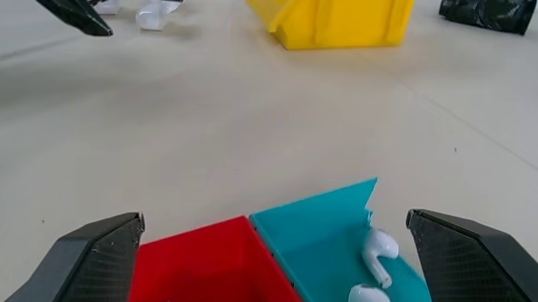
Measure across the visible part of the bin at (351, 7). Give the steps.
Physical size: about 17.6 cm
Endpoints: (252, 7), (411, 7)
Size in pixels = 411 - 252 = 159 px
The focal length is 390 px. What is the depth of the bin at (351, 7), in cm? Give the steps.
Distance = focal length * physical size / size in pixels = 390 * 17.6 / 159 = 43.2 cm
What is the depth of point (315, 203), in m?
0.208
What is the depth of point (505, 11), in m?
0.518
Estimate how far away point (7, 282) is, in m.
0.188
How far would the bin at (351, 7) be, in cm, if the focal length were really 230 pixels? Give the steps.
Distance = focal length * physical size / size in pixels = 230 * 17.6 / 159 = 25.5 cm
